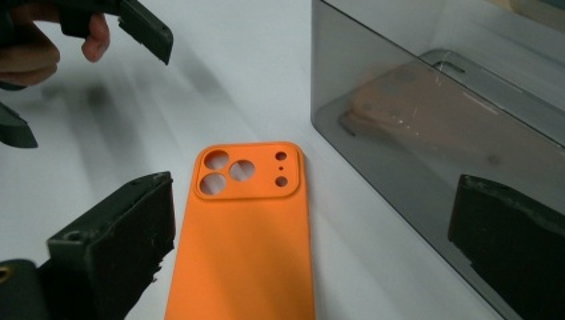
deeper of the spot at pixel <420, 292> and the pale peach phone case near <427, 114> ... spot at pixel <420, 292>
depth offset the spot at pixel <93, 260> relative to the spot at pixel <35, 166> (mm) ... -171
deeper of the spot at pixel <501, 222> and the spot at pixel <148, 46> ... spot at pixel <148, 46>
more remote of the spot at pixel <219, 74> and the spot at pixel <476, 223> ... spot at pixel <219, 74>
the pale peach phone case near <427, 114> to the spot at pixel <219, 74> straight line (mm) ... 203
